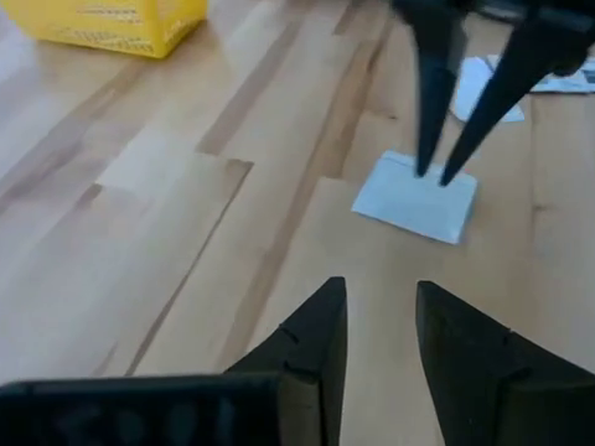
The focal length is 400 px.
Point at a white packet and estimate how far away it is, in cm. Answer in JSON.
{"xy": [414, 202], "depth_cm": 24.3}
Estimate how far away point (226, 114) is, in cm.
28.9
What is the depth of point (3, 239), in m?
0.21
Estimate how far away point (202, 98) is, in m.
0.30
